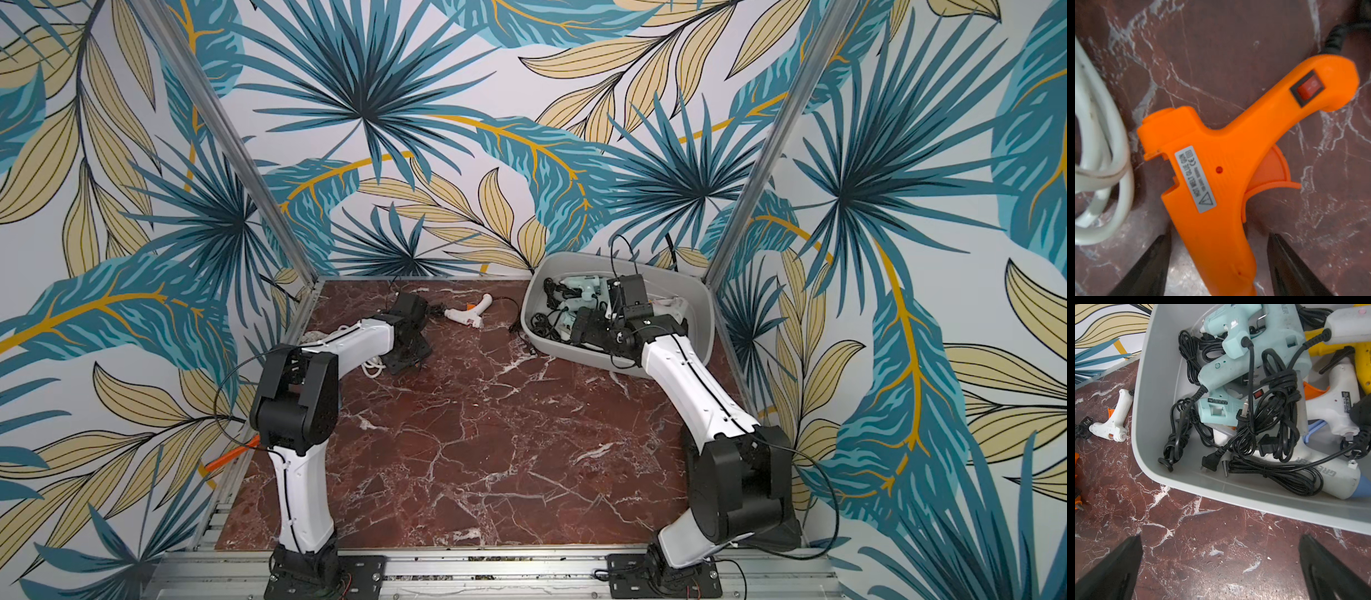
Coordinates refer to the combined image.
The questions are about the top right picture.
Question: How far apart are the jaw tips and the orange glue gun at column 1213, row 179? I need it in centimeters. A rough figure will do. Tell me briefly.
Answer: The orange glue gun at column 1213, row 179 lies roughly 4 cm from the fingertips.

